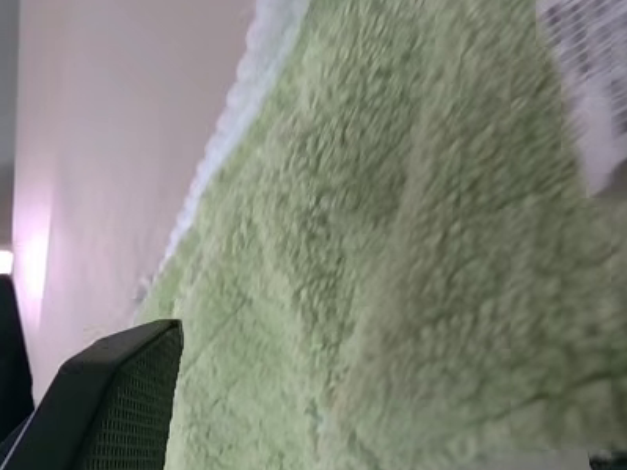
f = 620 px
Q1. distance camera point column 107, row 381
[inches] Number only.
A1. 2.8

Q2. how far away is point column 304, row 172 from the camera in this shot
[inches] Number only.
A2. 4.6

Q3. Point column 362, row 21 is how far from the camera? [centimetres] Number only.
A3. 10.7

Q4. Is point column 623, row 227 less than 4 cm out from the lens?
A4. no

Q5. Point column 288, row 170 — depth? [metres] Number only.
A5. 0.118

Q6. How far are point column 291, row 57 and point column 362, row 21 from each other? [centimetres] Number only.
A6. 2.3

